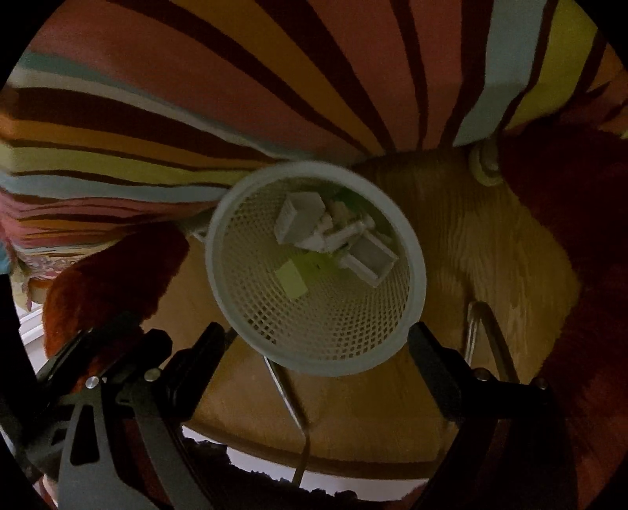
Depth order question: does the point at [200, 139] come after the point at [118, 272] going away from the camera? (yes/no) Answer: No
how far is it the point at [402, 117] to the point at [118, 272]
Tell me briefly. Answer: About 371 millimeters.
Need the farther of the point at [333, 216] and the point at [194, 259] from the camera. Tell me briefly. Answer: The more distant is the point at [194, 259].
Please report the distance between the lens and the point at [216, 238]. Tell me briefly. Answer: Approximately 259 millimeters.
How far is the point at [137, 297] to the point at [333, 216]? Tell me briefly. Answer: The distance is about 316 millimeters.
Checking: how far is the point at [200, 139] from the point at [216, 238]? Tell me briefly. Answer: Somewhere around 160 millimeters.
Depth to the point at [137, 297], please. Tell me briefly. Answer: Looks like 273 millimeters.
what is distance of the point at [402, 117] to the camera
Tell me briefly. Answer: The depth is 128 millimeters.
